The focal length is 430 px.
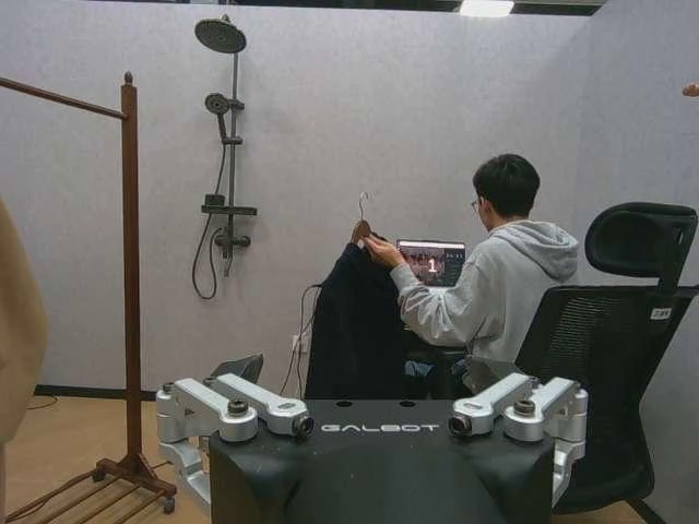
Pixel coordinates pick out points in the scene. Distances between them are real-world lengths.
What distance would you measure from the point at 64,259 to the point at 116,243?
31.3cm

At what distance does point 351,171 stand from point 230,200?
655 mm

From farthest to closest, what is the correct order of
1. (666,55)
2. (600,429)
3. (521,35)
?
(521,35) > (666,55) > (600,429)

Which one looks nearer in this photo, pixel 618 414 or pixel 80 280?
pixel 618 414

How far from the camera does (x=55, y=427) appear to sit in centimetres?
209.4

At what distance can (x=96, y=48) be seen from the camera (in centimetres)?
227.0

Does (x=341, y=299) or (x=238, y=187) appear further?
(x=238, y=187)

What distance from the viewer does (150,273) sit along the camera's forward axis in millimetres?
2367

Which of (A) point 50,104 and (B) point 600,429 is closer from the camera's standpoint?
(B) point 600,429

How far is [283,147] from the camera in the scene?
2280 mm

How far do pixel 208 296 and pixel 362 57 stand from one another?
4.994ft

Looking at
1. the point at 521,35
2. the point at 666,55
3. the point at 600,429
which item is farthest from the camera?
the point at 521,35

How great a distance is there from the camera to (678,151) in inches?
59.93

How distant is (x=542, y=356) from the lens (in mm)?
968

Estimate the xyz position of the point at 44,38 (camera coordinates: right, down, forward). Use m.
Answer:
(-1.615, -1.217, 2.277)

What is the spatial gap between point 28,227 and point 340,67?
193.2 cm

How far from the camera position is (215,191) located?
91.08 inches

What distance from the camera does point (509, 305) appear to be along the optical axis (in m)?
1.20

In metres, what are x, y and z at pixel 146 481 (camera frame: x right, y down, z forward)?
(-0.728, 0.797, 1.557)

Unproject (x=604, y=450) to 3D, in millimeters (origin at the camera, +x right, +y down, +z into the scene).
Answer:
(689, 493, 1128)

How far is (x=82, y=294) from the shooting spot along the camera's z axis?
2392mm

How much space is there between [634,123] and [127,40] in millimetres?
2496

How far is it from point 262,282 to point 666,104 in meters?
1.95
